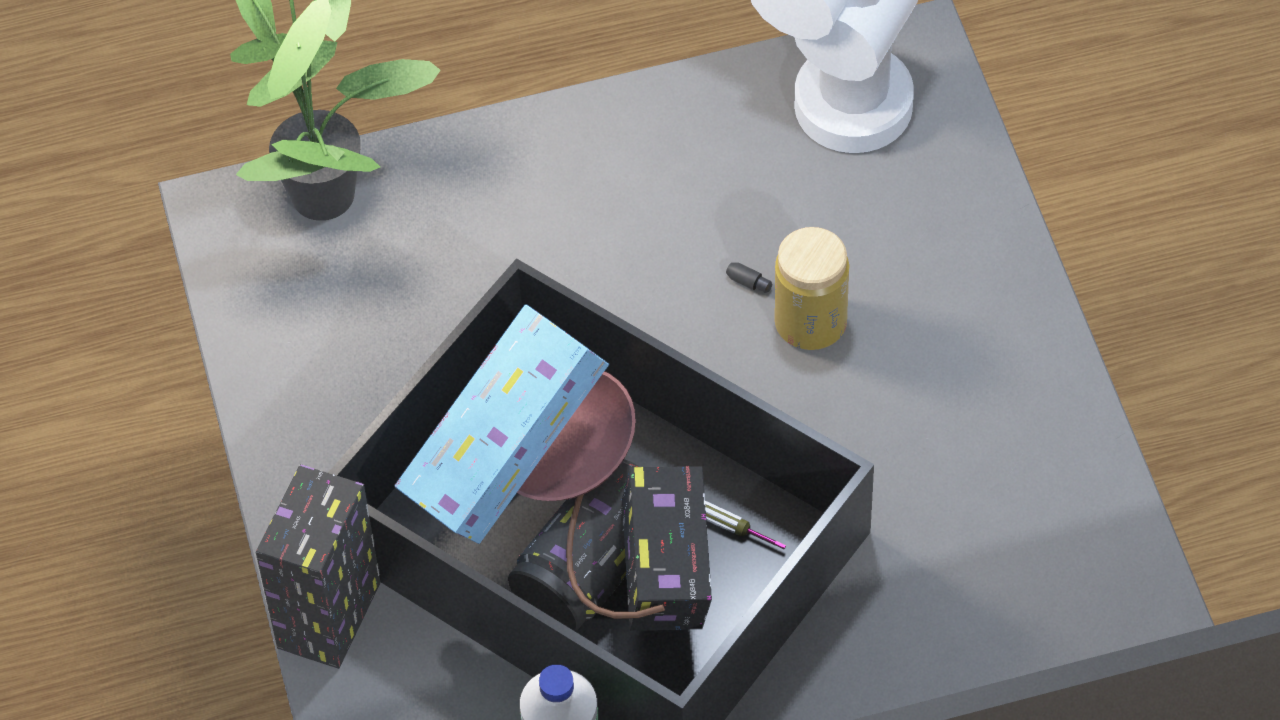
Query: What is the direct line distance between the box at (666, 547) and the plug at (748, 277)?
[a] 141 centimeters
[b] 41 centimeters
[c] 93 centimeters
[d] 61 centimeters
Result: b
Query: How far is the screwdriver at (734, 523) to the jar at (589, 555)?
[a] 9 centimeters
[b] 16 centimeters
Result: b
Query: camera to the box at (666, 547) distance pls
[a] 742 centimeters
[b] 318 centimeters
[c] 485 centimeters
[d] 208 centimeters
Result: b
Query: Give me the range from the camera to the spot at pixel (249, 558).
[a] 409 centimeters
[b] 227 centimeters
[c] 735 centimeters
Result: a
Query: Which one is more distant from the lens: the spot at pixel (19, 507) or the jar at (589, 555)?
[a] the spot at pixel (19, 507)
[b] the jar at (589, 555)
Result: a
